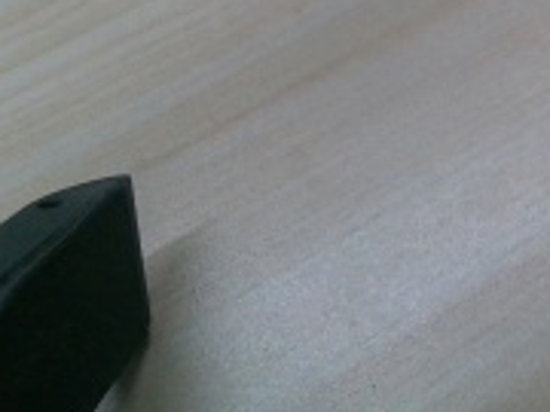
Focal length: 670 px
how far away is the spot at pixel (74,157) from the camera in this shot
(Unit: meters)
0.121
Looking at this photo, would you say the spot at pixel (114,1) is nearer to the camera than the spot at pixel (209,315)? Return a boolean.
false
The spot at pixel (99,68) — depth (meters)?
0.127
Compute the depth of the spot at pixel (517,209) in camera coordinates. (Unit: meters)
0.103
